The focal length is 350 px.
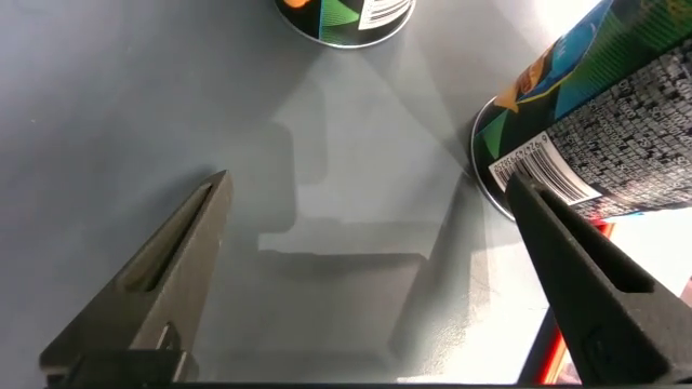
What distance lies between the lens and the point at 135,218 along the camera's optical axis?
13.2 cm

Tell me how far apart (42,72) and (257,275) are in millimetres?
119

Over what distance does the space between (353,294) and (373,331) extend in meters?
0.01

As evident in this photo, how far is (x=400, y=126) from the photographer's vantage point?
5.84 inches

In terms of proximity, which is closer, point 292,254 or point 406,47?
point 292,254

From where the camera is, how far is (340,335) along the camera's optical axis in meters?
0.13

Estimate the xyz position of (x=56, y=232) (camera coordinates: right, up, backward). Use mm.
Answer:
(-105, -11, -129)

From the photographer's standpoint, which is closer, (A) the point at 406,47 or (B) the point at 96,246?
(B) the point at 96,246

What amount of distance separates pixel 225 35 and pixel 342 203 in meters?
0.09

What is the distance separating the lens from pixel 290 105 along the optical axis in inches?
5.73

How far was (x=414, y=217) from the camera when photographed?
0.464 feet

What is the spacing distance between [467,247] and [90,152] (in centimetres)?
15.2

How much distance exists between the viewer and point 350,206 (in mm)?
140

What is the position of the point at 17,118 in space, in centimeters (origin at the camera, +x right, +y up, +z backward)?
(-12.6, 3.3, -13.7)

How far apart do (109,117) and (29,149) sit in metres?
0.03

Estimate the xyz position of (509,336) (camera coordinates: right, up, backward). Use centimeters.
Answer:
(6.5, -5.2, -13.7)

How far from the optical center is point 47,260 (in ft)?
0.42

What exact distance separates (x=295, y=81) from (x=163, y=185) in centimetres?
6.7

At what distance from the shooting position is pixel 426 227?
0.14 m

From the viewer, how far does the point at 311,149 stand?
143 millimetres
